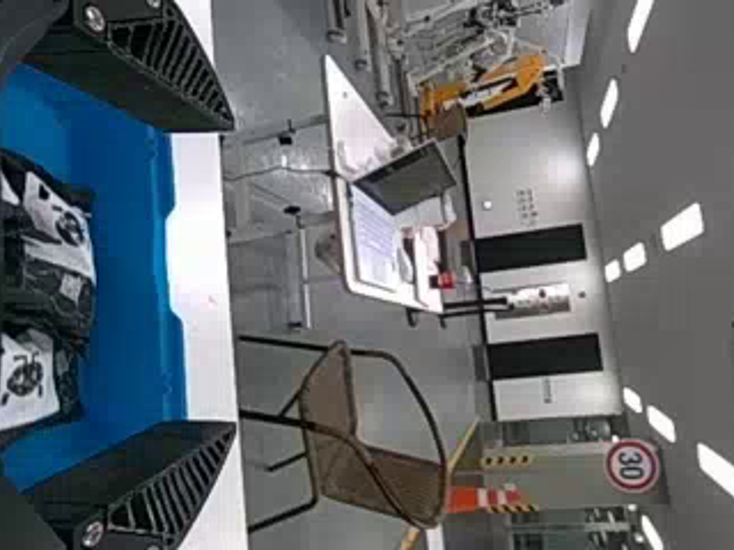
Which is the far one, the blue bin at (x=131, y=285) or the surface at (x=216, y=37)? -> the surface at (x=216, y=37)
How far off is the surface at (x=636, y=482) from whoever took this picture in metres? -> about 4.17 metres
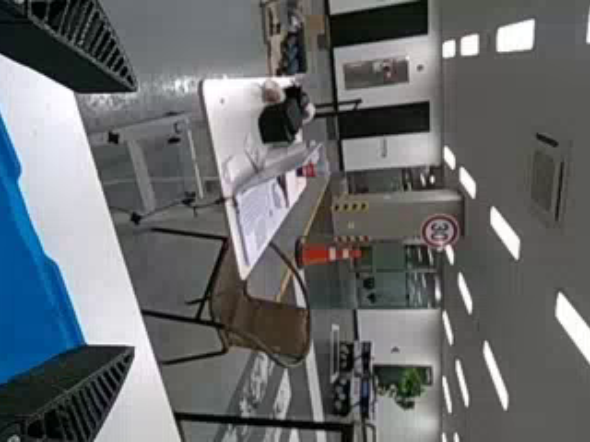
Which is the far one, the blue bin at (x=8, y=267) or the surface at (x=535, y=115)? -> the surface at (x=535, y=115)
How far off is the surface at (x=80, y=319) from whoever took this picture in metres? -> about 0.50 metres
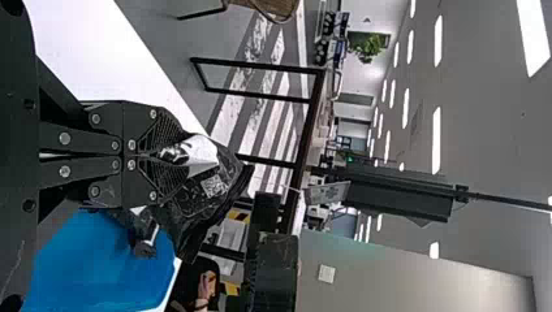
Which is the far one, the surface at (x=212, y=77) or the surface at (x=468, y=238)? -> the surface at (x=468, y=238)
How far off is the surface at (x=395, y=115) from whoever took this picture in metres? -> about 7.77 metres
